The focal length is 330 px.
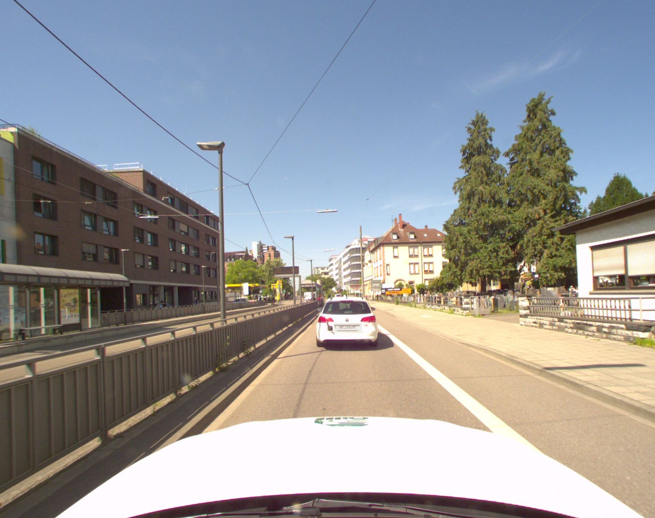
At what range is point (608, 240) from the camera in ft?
34.0

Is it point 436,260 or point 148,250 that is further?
point 436,260

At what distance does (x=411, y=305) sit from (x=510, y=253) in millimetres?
9960

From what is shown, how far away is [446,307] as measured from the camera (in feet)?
67.2

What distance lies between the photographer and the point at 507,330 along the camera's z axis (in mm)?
10700

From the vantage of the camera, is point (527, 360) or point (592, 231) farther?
point (592, 231)

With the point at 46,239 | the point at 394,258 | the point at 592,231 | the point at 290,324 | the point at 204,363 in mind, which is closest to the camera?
the point at 204,363

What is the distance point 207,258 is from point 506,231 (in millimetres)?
48165

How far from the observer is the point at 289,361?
7194 mm

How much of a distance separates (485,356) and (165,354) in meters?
6.64

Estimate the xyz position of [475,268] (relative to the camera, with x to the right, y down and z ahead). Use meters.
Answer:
(11.25, 0.72, 24.82)

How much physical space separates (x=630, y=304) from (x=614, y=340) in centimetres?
289

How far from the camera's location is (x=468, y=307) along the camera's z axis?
19.9 m

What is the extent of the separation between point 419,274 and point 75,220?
5494 cm

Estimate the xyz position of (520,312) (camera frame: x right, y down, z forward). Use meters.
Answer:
(7.18, 1.98, 11.91)

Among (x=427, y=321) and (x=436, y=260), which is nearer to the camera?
(x=427, y=321)

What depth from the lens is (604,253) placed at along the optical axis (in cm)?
1062

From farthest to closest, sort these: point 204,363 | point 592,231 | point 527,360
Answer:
point 592,231 → point 527,360 → point 204,363

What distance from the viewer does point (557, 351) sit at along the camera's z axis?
7024 millimetres

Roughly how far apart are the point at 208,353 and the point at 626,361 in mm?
7665

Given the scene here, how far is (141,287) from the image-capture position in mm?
39147

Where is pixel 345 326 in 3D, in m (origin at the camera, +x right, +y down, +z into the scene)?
(0.45, 1.71, 8.25)

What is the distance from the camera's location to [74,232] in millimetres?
30115
